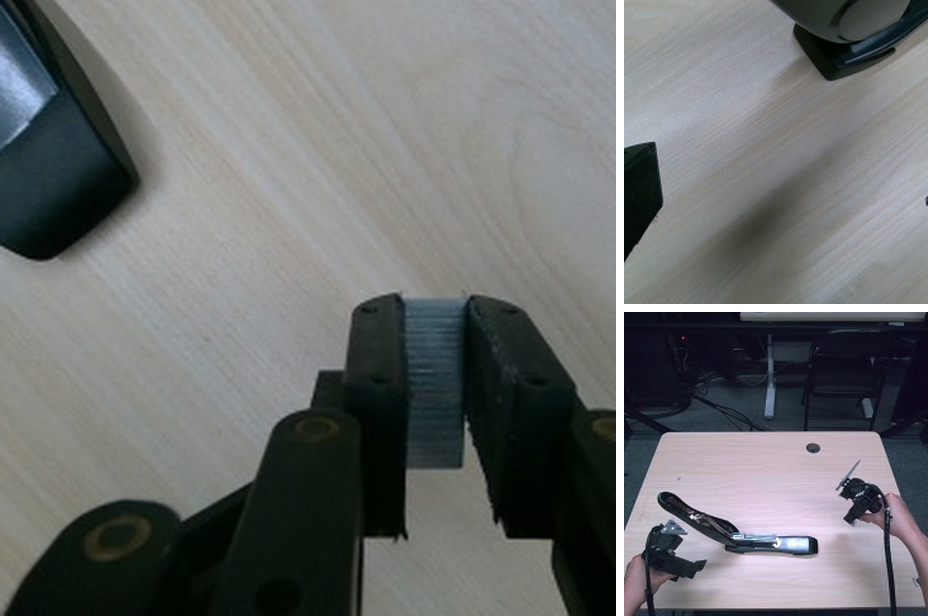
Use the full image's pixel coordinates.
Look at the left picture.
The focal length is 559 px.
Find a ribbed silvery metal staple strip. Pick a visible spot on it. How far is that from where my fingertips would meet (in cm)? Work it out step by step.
Where the fingertips would meet: at (430, 350), depth ≈ 11.2 cm
Ribbed silvery metal staple strip: at (435, 378), depth ≈ 11.1 cm
Forward = object depth − fingertip depth = 11.1 − 11.2 = -0.1 cm
Right of the fingertips ≈ 0.1 cm
Down from the fingertips ≈ 0.5 cm
Total distance = √(forward² + right² + down²) = √((-0.1)² + 0.1² + 0.5²) = 0.5 cm
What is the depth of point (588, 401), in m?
0.163
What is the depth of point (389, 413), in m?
0.077
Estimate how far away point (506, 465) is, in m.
0.078
